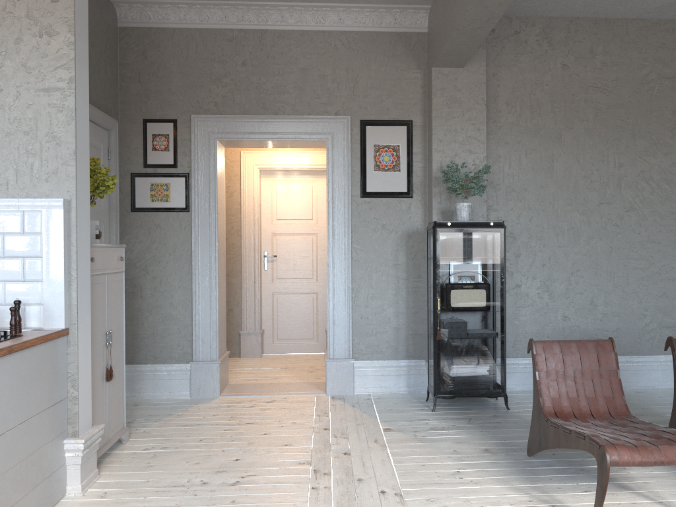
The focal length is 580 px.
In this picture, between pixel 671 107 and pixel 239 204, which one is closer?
pixel 671 107

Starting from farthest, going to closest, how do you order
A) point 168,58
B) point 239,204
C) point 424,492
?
point 239,204
point 168,58
point 424,492

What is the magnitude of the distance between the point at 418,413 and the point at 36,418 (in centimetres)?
264

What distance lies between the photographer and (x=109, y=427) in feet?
11.7

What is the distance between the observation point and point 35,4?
2986mm

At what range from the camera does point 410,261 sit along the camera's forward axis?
5104 millimetres

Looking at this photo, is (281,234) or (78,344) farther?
(281,234)

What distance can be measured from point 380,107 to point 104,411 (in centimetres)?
321

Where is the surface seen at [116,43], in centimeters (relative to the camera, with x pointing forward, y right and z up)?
(490, -207, 176)

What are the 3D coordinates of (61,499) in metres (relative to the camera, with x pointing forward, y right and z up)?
(2.94, -1.52, -1.24)

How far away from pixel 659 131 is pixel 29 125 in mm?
4933

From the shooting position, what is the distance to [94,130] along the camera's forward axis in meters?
4.37

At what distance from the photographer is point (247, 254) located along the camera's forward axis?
679cm

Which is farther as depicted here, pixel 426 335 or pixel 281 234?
pixel 281 234

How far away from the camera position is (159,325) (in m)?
4.97

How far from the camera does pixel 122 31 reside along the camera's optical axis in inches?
194

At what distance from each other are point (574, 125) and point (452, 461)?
3.23 m

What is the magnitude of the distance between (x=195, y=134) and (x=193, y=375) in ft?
6.70

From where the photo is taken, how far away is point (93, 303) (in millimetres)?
3331

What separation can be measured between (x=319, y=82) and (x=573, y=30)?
231 centimetres

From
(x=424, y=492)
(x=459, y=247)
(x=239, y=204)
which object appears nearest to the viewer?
(x=424, y=492)

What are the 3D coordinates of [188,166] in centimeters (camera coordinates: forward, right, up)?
(498, -149, 74)

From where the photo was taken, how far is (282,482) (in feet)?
10.3
